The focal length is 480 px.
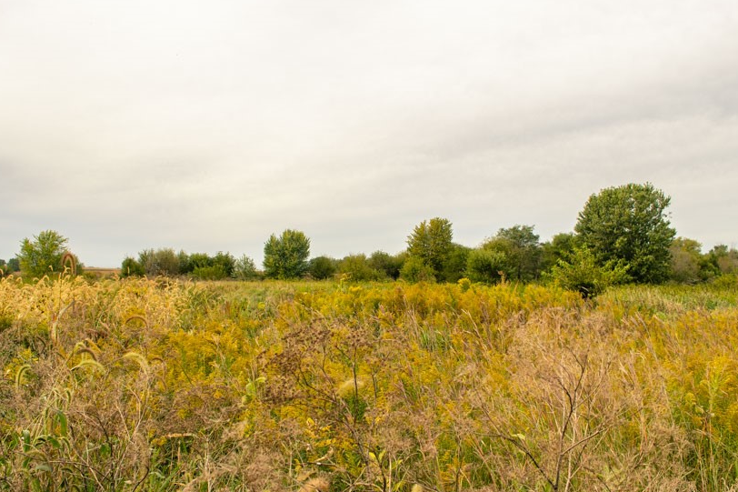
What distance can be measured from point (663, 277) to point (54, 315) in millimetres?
31542

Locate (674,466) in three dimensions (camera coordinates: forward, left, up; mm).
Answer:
(2206, -1419, -1023)

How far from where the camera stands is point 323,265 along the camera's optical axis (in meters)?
37.5

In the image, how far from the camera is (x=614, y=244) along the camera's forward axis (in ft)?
93.4

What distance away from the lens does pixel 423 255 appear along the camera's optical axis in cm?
2479

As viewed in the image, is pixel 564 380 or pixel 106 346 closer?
pixel 564 380

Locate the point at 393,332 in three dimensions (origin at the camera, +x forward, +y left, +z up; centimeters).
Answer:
(398, -21, -72)

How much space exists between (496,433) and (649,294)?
1270cm

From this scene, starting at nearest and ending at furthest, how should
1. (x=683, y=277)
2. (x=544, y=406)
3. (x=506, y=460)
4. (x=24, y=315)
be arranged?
(x=506, y=460) < (x=544, y=406) < (x=24, y=315) < (x=683, y=277)

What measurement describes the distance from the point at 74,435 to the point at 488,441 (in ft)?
7.38

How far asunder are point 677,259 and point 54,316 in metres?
41.2

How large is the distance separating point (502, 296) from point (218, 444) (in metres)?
5.66

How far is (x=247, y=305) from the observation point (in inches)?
366

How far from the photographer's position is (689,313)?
24.6 feet

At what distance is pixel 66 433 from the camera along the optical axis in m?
2.04

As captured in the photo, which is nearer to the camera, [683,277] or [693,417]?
[693,417]

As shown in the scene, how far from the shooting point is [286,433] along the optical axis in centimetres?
161

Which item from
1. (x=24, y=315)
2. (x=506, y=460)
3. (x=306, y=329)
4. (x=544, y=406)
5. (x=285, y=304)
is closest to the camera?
(x=306, y=329)

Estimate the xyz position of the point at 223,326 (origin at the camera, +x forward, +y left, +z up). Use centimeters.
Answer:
(476, 145, -80)

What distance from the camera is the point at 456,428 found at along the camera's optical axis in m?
1.81

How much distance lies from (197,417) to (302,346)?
2.91 ft

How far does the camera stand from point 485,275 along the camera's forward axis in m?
22.7
